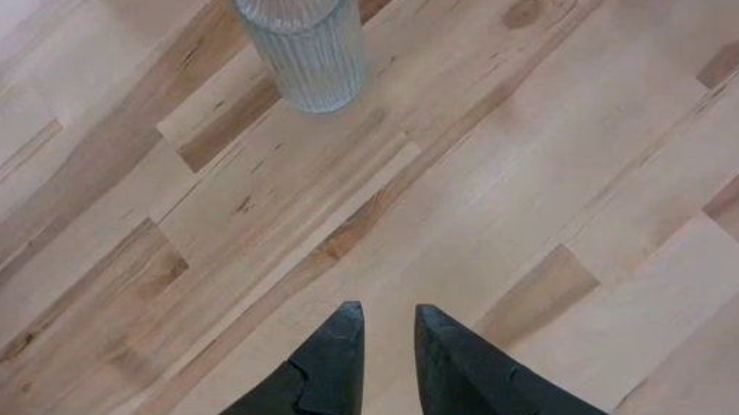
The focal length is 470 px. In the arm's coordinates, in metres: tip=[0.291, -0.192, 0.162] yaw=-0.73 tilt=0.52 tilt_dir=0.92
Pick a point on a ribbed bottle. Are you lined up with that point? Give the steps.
Ribbed bottle: pixel (298, 41)
Going straight down, the gripper lands at: (383, 328)
Offset right in the picture ≈ -0.039 m
Offset up in the picture ≈ 0.131 m
Picture right, in the arm's axes = (cos(yaw), sin(yaw)) = (cos(-0.73), sin(-0.73)) = (0.745, -0.667)
Picture up, in the arm's axes = (-sin(yaw), cos(yaw)) = (0.667, 0.745)
Move = offset right · picture right + offset up · picture up = -0.039 · (0.745, -0.667) + 0.131 · (0.667, 0.745) = (0.058, 0.124) m
Target = tip + move = (0.291, -0.192) + (0.058, 0.124) = (0.349, -0.068) m
Length of the move = √(0.058² + 0.124²) = 0.137 m
Lined up (within 0.02 m)? 0.137 ≥ 0.02, so no
